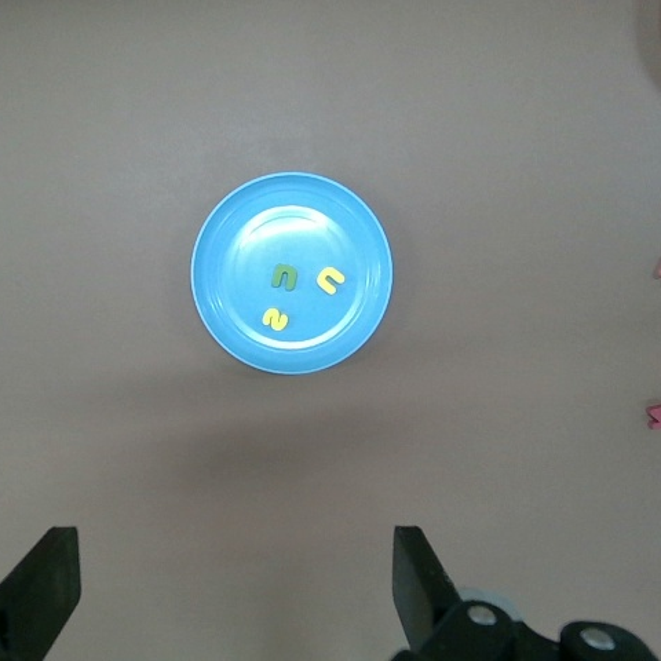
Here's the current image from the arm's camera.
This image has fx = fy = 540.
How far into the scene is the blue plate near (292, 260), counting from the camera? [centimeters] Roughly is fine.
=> 54 centimeters.
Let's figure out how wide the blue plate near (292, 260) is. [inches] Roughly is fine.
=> 8 inches.
